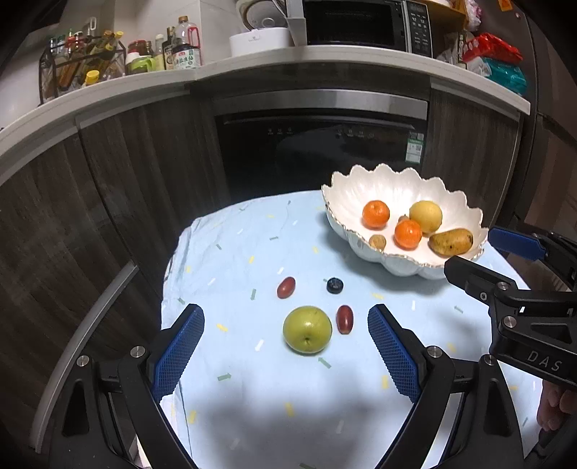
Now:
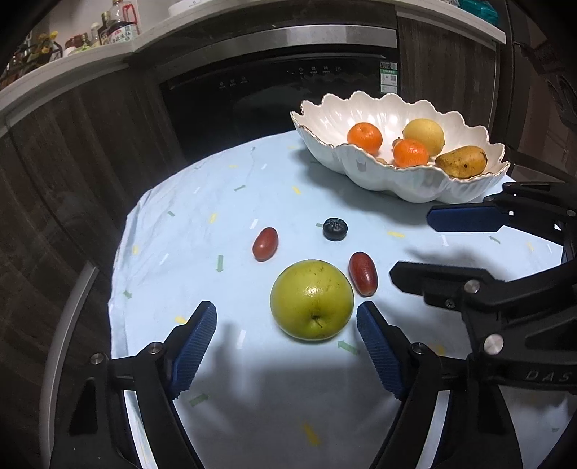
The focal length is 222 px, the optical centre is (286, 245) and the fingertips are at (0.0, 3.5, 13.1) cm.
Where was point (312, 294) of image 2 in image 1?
[307, 326]
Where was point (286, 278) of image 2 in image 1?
[294, 314]
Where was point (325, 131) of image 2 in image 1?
[348, 201]
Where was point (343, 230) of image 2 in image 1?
[340, 288]
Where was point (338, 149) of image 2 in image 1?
[346, 231]
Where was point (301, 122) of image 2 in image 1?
[328, 197]
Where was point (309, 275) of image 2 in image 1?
[307, 315]
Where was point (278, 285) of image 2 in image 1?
[289, 317]
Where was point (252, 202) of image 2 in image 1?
[281, 254]
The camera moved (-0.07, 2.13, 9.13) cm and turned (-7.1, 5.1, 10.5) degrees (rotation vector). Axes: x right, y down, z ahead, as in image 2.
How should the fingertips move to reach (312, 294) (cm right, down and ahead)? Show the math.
Match in image 1: (307, 326)
Lens distortion: too large to triangulate
Depth by eye ≈ 10.9 cm
Right of the camera = (x − centre x) × depth ÷ focal length = (312 − 286) × 10.9 ÷ 222 = 1.3 cm
Down from the camera = (y − centre y) × depth ÷ focal length = (294 − 245) × 10.9 ÷ 222 = 2.4 cm
Offset = (right, down, depth) − fingertips = (1.3, 2.4, 10.9) − (0.0, 3.5, 13.1) = (1.3, -1.1, -2.2) cm
Is that point where the fingertips would close? maybe
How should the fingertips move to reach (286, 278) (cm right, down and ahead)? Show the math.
Match in image 1: (294, 314)
Lens distortion: small
Without the rotation = (294, 314) rotated by (7.1, -5.1, -10.5) degrees = (284, 284)
Parallax in y = 284 − 278 = 6 px, too small to triangulate
Depth by eye ≈ 11.7 cm
Right of the camera = (x − centre x) × depth ÷ focal length = (286 − 286) × 11.7 ÷ 222 = 0.0 cm
Down from the camera = (y − centre y) × depth ÷ focal length = (278 − 245) × 11.7 ÷ 222 = 1.7 cm
Offset = (right, down, depth) − fingertips = (0.0, 1.7, 11.7) − (0.0, 3.5, 13.1) = (0.0, -1.8, -1.4) cm
Is that point where the fingertips would close? no
